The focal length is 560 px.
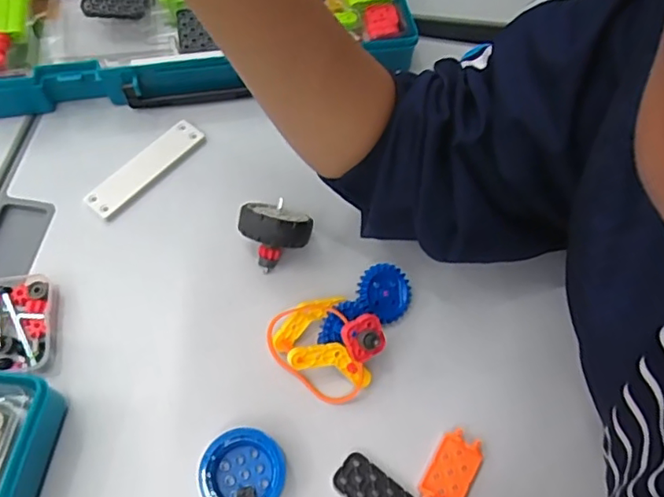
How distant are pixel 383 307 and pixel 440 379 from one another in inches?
2.37

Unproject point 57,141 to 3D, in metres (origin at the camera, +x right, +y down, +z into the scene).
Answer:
(-0.213, -0.083, 0.435)

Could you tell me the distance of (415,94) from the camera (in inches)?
12.50

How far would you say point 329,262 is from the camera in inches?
15.76

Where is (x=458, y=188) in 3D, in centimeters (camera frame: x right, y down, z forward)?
(7.1, -3.4, 31.6)

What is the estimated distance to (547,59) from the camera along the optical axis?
0.278 meters

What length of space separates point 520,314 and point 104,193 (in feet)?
1.020

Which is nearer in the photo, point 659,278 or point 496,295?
point 659,278

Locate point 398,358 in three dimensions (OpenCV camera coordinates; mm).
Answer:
(44, 73, 371)

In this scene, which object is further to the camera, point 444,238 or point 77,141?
point 77,141

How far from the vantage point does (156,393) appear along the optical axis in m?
0.358

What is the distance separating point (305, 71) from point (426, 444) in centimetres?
23.2

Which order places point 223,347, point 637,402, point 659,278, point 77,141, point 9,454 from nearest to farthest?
point 659,278 < point 637,402 < point 9,454 < point 223,347 < point 77,141

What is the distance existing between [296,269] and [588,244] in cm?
19.9

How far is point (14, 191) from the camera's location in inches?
16.33

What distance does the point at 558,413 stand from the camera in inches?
14.21

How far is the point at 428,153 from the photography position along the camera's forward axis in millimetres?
308

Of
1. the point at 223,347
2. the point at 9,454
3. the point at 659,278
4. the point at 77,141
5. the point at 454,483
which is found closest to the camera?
the point at 659,278

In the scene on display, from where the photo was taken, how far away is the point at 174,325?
377mm

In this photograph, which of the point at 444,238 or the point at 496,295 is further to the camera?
the point at 496,295

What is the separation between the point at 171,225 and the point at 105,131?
0.104 meters

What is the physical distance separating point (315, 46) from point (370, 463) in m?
0.238

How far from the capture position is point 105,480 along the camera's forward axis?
332mm
